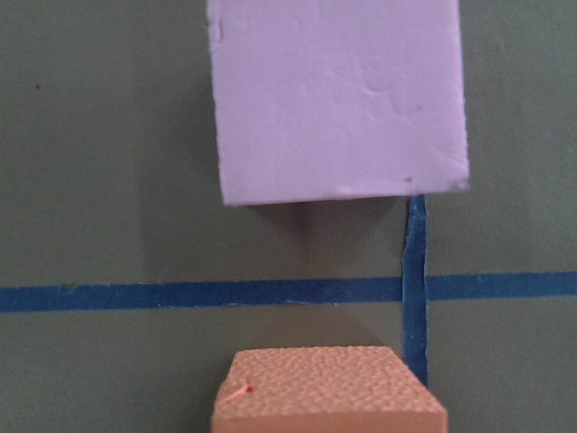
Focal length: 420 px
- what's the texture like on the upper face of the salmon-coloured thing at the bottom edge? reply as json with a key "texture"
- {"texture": "bumpy"}
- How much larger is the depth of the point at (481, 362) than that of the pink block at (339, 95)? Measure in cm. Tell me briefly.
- Just about 6.3 cm.
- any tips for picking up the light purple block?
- grip it gently by two opposite sides, since its surface already looks a bit dented.
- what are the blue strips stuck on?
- the grey surface
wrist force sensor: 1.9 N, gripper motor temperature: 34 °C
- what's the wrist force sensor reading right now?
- 1.9 N
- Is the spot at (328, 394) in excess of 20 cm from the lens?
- no
